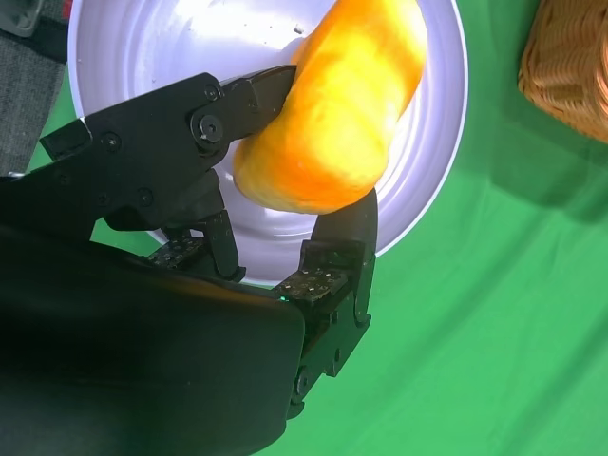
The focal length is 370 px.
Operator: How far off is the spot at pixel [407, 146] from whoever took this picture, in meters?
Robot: 0.218 m.
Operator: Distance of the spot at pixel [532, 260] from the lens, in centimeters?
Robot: 27.4 cm.
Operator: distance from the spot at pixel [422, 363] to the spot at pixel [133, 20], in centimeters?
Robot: 26.4 cm.
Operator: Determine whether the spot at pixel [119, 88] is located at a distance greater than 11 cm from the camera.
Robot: Yes.
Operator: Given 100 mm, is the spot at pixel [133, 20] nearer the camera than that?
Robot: No.
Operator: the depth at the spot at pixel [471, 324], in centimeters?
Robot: 26.7 cm.
